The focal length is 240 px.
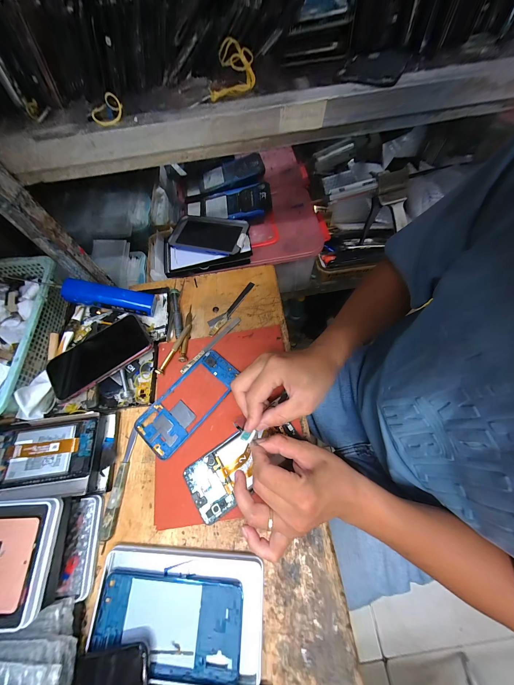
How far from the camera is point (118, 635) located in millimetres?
251

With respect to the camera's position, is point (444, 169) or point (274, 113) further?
point (444, 169)

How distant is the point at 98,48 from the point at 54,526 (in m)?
0.474

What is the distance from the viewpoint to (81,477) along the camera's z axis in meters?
0.300

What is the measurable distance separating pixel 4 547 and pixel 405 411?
0.466m

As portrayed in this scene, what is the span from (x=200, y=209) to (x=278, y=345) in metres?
0.397

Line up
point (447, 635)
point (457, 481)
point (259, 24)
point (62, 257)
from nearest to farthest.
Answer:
1. point (259, 24)
2. point (457, 481)
3. point (62, 257)
4. point (447, 635)

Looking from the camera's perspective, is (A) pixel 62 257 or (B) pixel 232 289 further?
(B) pixel 232 289

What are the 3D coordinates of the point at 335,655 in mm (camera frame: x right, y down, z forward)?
(79, 316, 239)

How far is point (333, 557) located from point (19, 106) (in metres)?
0.613

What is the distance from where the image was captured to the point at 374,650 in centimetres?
69.9

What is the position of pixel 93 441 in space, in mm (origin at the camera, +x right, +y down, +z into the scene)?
(-218, 132, 316)

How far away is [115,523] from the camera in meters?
0.291

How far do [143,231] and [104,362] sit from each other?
36.2cm

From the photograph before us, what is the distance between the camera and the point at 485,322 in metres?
0.214

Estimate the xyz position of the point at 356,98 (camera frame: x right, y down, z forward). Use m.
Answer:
(0.102, -0.249, 0.241)

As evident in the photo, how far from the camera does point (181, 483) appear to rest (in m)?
0.305

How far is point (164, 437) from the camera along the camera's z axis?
13.03 inches

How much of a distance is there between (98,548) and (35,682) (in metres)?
0.098

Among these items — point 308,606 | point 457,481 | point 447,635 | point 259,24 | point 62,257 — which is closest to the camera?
point 259,24

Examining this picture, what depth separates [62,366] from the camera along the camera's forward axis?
473mm

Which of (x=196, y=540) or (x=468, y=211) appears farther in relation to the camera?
(x=196, y=540)

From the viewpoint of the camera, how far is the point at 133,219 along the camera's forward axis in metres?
0.637
